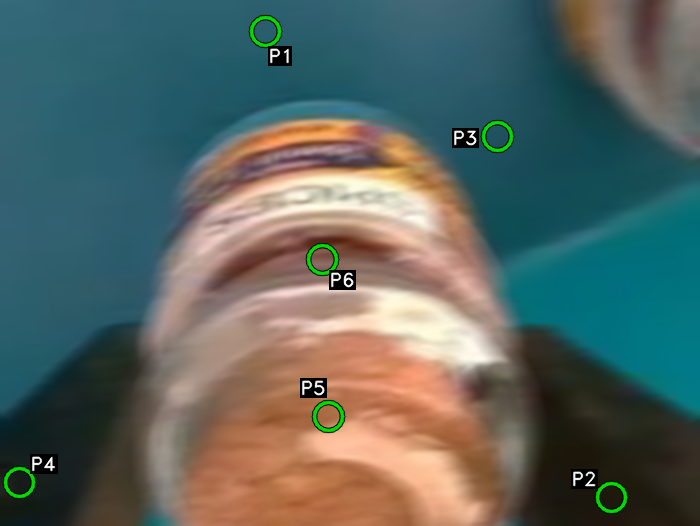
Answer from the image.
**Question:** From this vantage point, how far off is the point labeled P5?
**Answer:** About 3.4 inches.

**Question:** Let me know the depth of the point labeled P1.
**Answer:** About 6.5 inches.

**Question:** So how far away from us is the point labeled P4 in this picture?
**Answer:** About 2.7 inches.

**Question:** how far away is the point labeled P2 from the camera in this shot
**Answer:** About 3.3 inches.

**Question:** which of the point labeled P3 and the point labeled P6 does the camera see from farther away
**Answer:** The point labeled P3.

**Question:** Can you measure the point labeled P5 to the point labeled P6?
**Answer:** About 0.7 inches.

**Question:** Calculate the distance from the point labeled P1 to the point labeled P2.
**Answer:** About 4.2 inches.

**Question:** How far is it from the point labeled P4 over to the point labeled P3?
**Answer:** About 4.8 inches.

